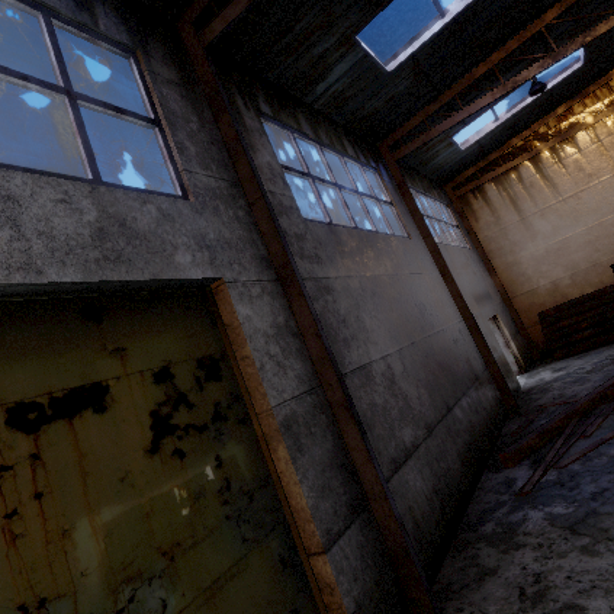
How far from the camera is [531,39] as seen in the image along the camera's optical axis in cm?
1179

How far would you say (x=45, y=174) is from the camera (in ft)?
11.4

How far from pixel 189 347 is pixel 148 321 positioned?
477 millimetres

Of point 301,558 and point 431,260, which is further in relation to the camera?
point 431,260

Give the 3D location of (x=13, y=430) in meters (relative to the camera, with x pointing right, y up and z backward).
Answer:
(-1.79, -0.74, -2.81)

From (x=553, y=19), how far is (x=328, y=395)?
11104 millimetres

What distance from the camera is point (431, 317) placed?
10.3m

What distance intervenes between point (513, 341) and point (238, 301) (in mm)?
14606

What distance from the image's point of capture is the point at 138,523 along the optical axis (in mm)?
3276

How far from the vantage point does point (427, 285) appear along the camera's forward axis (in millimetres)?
11073

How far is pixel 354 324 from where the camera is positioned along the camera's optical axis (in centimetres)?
691

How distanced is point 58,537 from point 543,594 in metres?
4.41

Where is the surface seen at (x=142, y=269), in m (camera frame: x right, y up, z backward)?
(-1.41, 0.33, -3.88)

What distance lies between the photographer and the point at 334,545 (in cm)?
457

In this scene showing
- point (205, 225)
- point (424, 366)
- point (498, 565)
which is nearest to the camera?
point (205, 225)

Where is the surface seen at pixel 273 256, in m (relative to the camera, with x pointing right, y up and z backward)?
(-0.42, 0.65, -5.67)

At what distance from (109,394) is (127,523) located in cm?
87

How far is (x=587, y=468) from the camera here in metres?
7.25

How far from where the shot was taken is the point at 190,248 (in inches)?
177

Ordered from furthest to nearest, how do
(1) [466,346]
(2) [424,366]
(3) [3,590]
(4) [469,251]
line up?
(4) [469,251]
(1) [466,346]
(2) [424,366]
(3) [3,590]

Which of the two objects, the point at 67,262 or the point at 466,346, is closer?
the point at 67,262

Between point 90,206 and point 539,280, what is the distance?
18717 mm

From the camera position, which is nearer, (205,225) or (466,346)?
(205,225)
